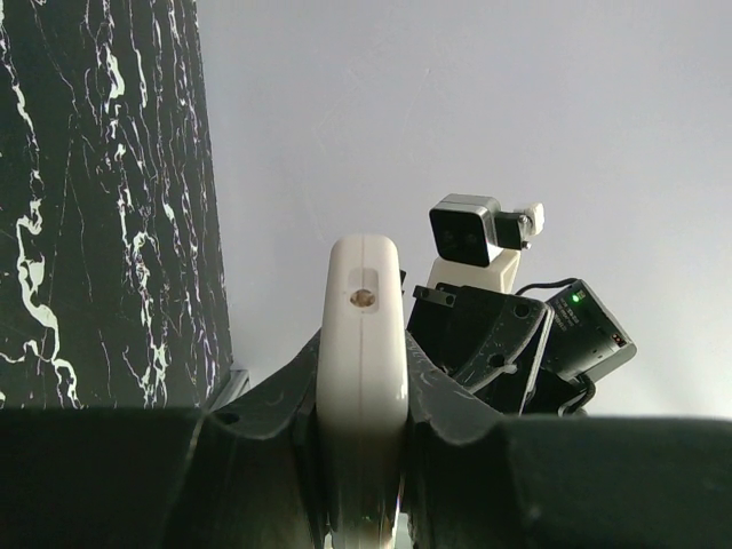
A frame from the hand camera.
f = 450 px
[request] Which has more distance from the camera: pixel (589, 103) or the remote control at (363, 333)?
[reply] pixel (589, 103)
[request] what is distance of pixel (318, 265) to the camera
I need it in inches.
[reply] approximately 29.0 inches
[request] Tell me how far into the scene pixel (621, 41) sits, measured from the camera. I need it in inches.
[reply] approximately 27.7 inches
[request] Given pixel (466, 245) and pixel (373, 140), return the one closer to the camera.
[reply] pixel (466, 245)
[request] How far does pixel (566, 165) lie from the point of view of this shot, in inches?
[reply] approximately 28.8 inches
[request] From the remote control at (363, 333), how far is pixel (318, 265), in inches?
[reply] approximately 25.8 inches
